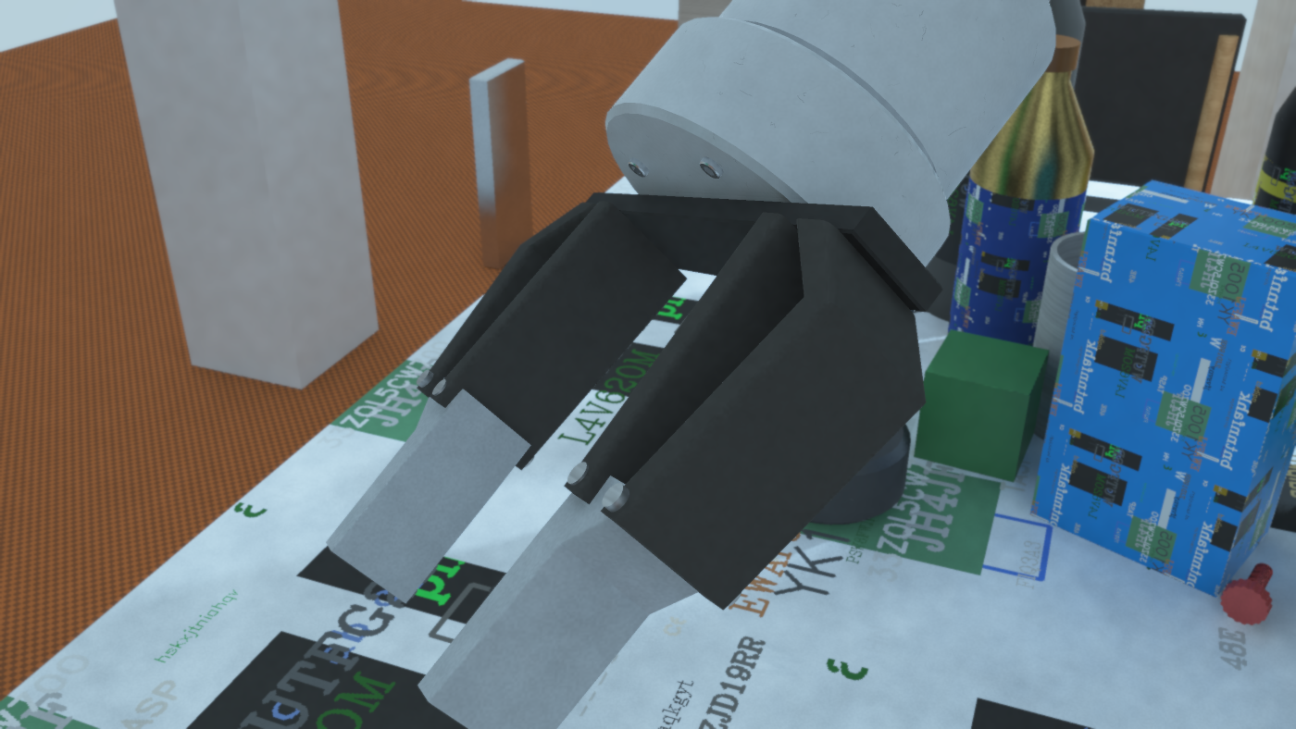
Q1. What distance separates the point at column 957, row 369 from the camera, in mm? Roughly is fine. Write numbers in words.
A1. Six hundred one millimetres.

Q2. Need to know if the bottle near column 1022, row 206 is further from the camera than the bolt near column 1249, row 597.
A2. Yes.

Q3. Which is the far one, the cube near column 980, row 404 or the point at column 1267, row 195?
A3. The point at column 1267, row 195.

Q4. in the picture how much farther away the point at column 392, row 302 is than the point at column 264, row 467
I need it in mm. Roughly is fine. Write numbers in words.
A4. Six hundred twenty-two millimetres.

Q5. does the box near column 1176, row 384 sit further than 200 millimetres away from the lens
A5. Yes.

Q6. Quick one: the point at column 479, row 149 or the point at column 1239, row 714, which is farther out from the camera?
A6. The point at column 479, row 149.

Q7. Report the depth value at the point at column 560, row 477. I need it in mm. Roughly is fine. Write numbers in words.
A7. Six hundred nine millimetres.

